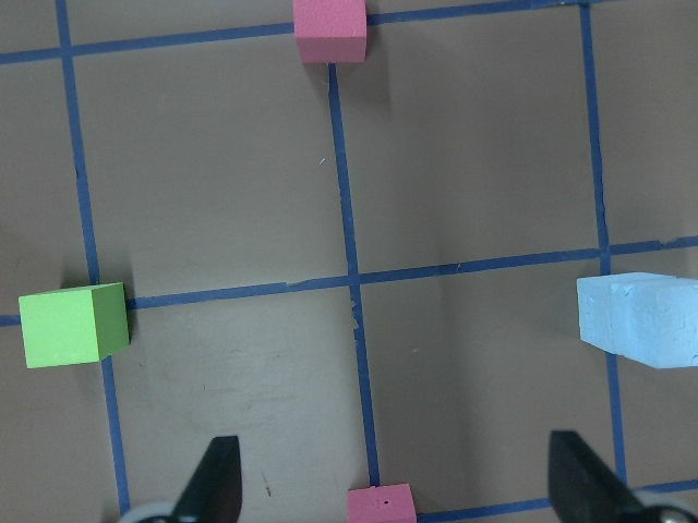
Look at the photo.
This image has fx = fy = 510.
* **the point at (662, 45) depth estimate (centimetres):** 47.4
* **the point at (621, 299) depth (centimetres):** 41.2
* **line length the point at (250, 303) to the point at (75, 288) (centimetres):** 16.1
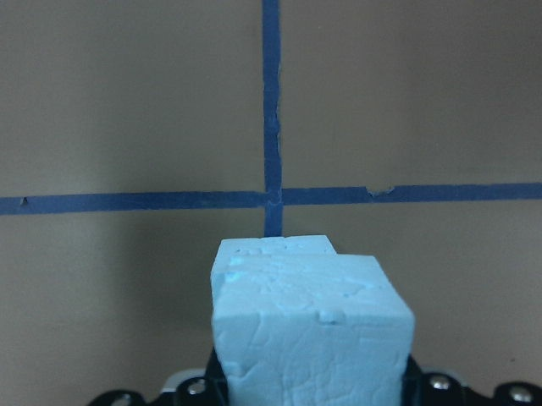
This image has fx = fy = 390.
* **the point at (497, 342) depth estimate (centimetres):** 24.6
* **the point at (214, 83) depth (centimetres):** 21.5
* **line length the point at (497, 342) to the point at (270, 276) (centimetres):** 18.7
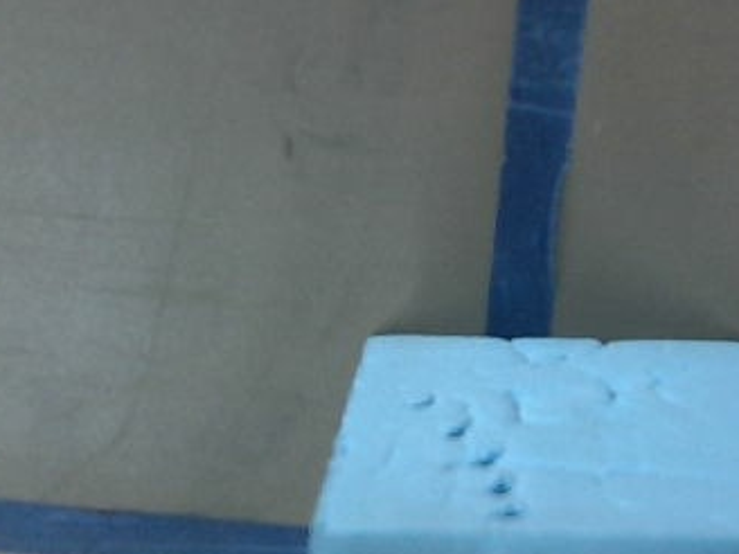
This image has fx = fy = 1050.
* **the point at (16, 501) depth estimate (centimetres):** 18.0
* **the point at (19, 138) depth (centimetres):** 16.1
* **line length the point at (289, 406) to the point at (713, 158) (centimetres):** 7.6
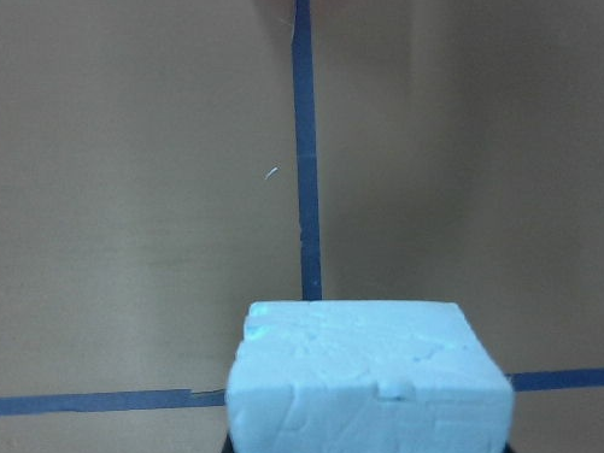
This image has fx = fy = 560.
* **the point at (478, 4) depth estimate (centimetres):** 26.7
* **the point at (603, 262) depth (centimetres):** 28.0
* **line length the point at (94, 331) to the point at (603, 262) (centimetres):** 26.1
